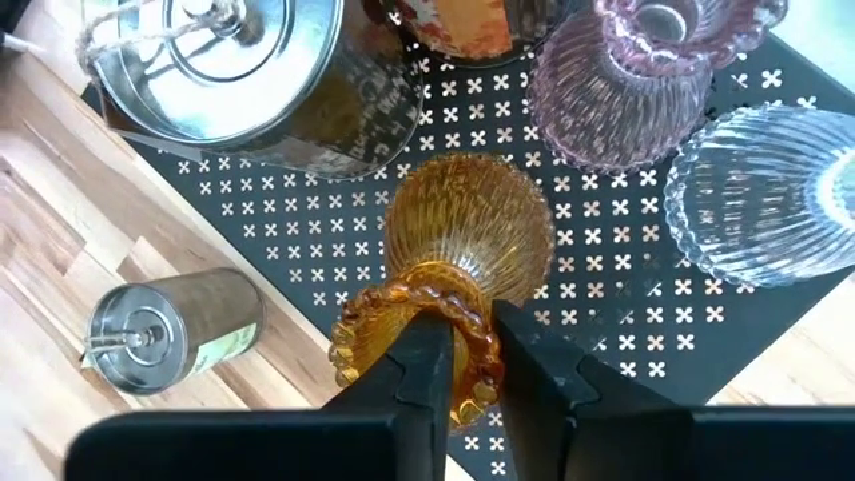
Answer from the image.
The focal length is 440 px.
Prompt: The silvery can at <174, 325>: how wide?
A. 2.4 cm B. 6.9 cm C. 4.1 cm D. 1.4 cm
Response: B

